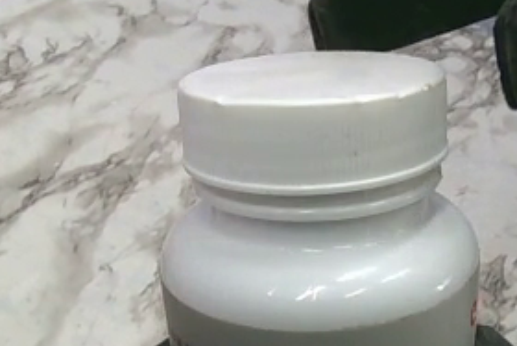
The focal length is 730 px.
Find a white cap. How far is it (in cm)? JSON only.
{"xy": [311, 123], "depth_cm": 8.8}
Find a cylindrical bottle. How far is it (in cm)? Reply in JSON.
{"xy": [318, 274], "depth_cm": 9.5}
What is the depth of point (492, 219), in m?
0.532
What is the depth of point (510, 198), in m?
0.550
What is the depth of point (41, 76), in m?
0.560
